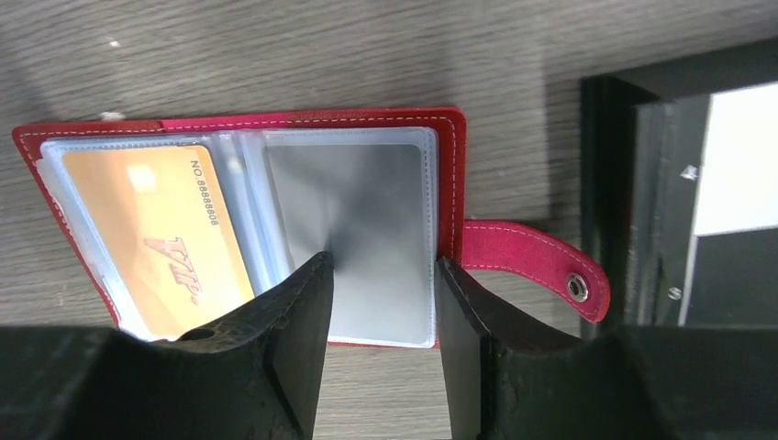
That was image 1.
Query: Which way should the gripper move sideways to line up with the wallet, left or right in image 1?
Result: Left
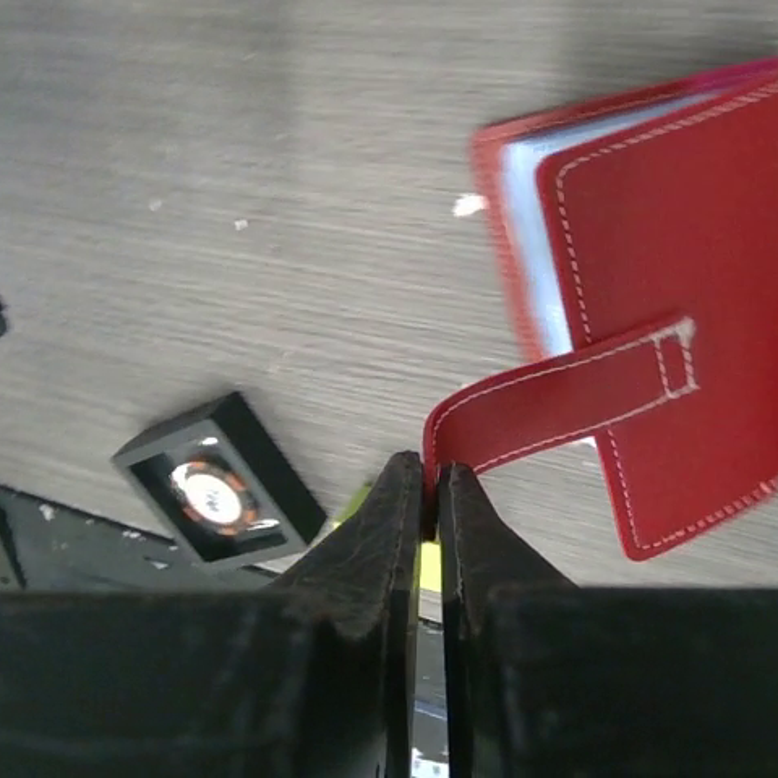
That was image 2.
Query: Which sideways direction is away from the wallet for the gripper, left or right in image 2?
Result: Left
